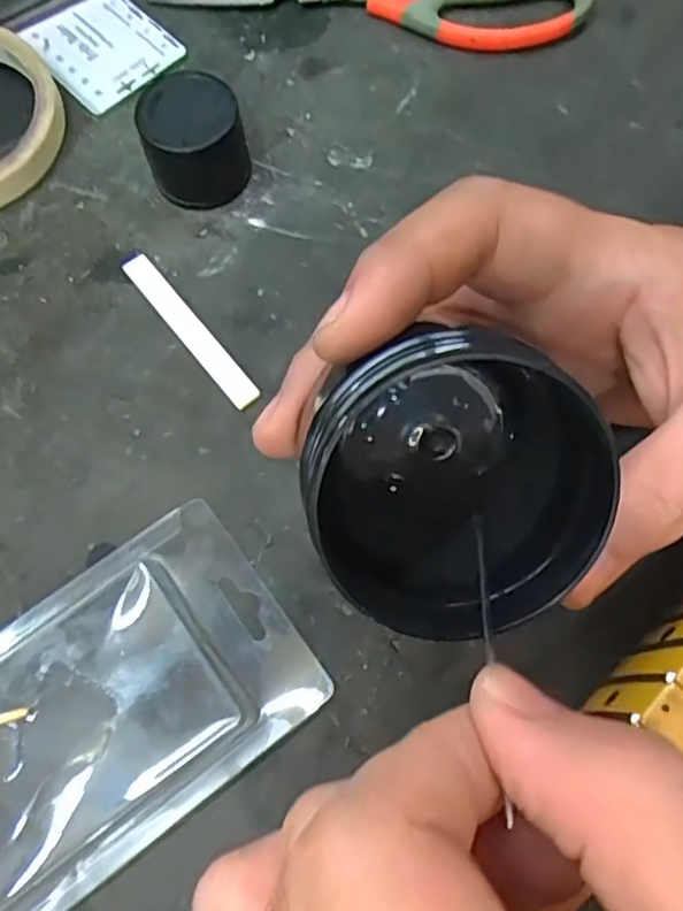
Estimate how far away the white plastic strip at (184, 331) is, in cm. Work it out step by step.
Edge pixels: (131, 258), (251, 404)
Actual span ≈ 7.5 cm
Span in pixels = √((251 - 131)² + (404 - 258)²) = 189 px
Focal length ≈ 670 px
Depth = focal length · actual span / span in pixels = 670 · 7.5 / 189 = 26.6 cm
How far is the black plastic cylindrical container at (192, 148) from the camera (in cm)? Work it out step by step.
Edge pixels: (173, 72), (216, 207)
Actual span ≈ 5.8 cm
Span in pixels = √((216 - 173)² + (207 - 72)²) = 142 px
Depth = focal length · actual span / span in pixels = 670 · 5.8 / 142 = 27.4 cm
